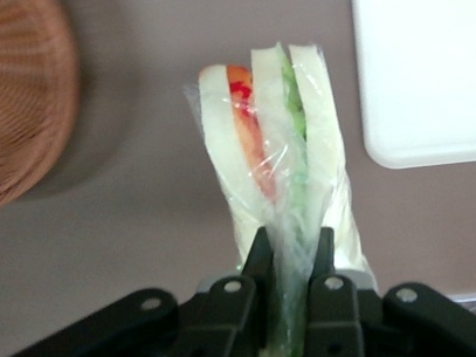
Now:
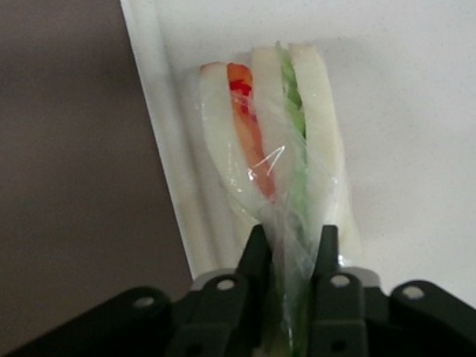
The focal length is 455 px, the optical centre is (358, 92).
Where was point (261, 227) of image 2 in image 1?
on the gripper
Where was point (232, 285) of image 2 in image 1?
on the gripper
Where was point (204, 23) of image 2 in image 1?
out of view
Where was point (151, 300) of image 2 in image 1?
on the gripper
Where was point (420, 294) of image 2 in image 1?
on the gripper
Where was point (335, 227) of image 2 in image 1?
on the gripper
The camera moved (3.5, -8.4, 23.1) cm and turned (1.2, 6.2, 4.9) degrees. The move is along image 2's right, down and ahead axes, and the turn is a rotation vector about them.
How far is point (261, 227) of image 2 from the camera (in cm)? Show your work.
In image 1: it moves with the camera, so can't triangulate
Depth ≈ 15.2 cm
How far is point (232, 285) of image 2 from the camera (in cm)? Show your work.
In image 1: it moves with the camera, so can't triangulate
Depth ≈ 11.5 cm
